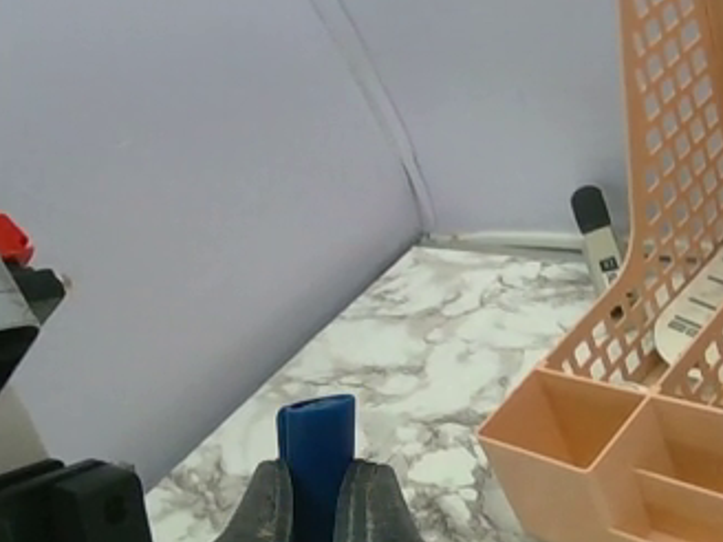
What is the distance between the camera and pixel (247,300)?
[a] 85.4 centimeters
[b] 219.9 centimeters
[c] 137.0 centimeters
a
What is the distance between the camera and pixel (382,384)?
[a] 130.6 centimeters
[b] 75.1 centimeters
b
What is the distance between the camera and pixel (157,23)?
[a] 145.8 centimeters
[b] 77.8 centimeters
b
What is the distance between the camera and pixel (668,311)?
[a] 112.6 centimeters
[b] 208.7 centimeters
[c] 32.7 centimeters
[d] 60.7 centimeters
d
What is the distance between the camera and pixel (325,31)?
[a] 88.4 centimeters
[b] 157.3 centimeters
a
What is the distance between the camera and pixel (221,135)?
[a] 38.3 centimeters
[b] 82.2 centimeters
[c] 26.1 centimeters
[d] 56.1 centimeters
b
